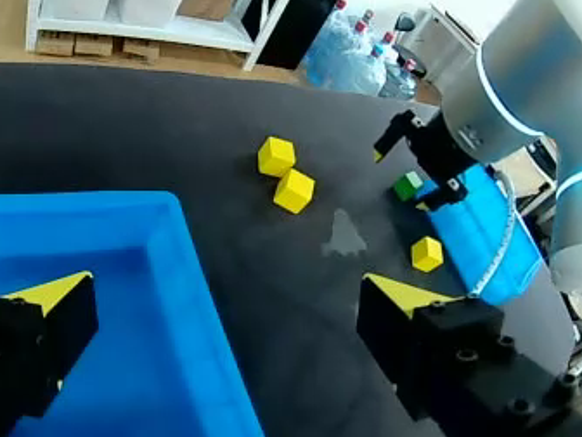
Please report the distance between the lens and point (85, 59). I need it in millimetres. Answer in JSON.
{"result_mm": 1274}
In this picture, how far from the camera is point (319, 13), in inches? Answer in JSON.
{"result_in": 67}
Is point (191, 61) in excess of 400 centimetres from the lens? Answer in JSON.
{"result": false}
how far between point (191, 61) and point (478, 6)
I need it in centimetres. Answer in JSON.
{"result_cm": 281}
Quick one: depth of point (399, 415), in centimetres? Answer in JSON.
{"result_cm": 33}
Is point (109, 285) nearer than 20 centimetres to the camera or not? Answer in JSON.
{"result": false}
